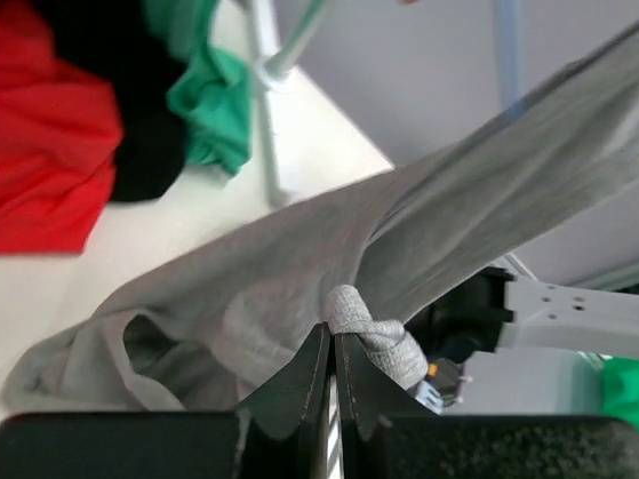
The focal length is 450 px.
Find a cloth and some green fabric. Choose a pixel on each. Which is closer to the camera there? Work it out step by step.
Cloth: pixel (44, 117), depth ~ 31.6 cm
Green fabric: pixel (212, 96), depth ~ 39.7 cm
Comparison: 31.6 < 39.7
Closer to the camera: cloth
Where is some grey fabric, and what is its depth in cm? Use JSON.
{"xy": [392, 349], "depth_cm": 13.9}
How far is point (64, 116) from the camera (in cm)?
32.6
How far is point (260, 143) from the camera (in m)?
0.532
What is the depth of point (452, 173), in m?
0.163
